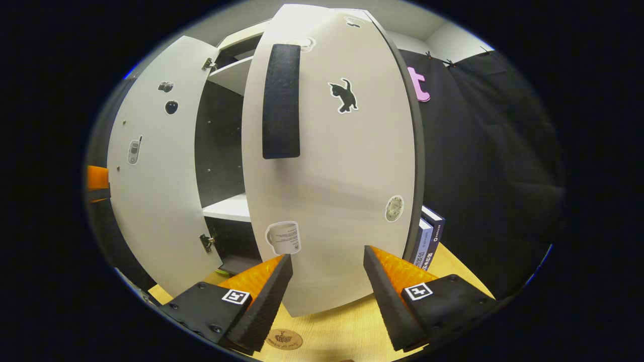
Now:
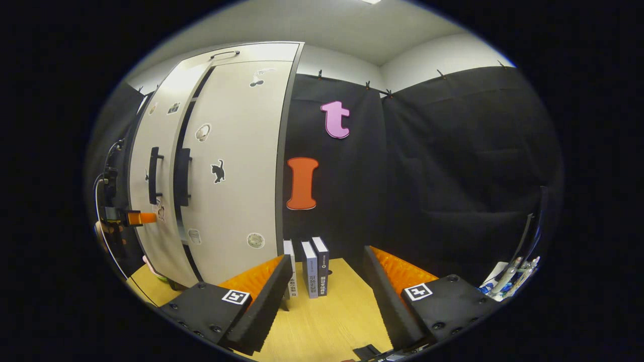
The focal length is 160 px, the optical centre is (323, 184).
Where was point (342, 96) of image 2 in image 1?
[411, 63]
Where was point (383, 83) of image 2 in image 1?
[436, 55]
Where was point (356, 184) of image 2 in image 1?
[447, 151]
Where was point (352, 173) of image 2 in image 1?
[442, 139]
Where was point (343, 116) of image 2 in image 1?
[420, 81]
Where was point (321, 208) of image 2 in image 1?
hidden
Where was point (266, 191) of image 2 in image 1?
[408, 136]
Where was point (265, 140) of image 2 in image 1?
[393, 77]
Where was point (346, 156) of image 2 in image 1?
[434, 121]
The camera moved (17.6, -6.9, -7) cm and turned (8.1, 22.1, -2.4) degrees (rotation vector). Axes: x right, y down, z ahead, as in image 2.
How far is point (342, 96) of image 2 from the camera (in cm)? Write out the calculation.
Same point in image 1: (411, 63)
Lens distortion: too large to triangulate
Estimated depth ≈ 92.8 cm
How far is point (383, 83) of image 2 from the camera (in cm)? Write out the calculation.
Same point in image 1: (436, 55)
Lens distortion: too large to triangulate
Estimated depth ≈ 124.4 cm
